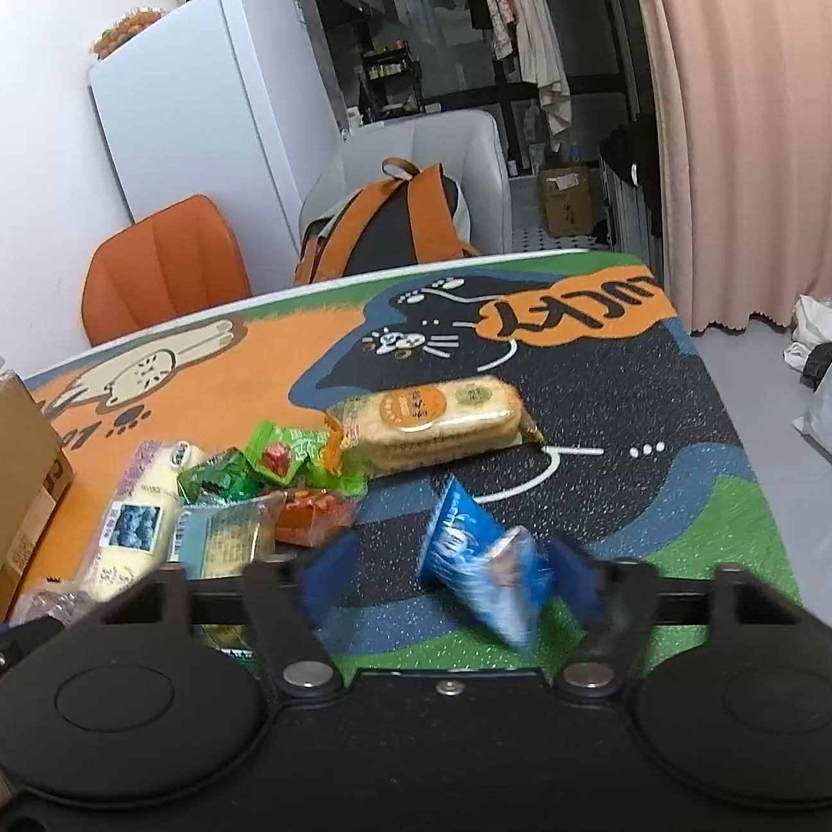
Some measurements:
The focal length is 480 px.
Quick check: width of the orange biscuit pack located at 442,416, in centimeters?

3.9

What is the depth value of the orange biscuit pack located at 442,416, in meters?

0.221

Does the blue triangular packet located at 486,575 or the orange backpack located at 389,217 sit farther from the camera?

orange backpack

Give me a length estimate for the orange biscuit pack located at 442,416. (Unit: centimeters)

8.8

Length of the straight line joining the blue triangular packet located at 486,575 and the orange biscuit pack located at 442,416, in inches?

3.6

